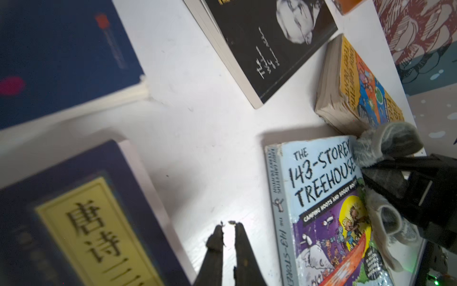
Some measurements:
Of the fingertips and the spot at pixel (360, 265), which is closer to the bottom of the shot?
the spot at pixel (360, 265)
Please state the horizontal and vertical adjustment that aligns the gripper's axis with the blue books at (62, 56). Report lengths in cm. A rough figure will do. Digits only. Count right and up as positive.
[-9, 9]
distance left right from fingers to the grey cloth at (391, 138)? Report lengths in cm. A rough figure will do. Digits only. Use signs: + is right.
21
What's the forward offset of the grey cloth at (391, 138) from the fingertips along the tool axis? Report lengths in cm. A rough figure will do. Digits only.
12
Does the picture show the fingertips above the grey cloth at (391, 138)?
no
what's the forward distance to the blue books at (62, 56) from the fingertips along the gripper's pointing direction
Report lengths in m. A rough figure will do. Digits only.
0.03
